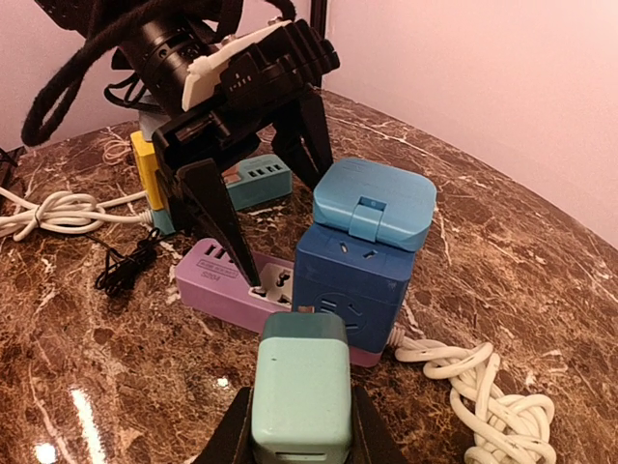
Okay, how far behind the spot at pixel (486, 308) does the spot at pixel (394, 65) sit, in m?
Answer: 0.363
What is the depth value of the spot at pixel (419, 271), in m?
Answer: 0.286
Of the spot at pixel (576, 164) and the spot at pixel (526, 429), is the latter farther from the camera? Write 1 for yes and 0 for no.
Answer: 0
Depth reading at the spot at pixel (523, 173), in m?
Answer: 0.464
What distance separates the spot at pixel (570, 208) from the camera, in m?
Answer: 0.408
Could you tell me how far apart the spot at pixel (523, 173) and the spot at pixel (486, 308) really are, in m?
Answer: 0.346
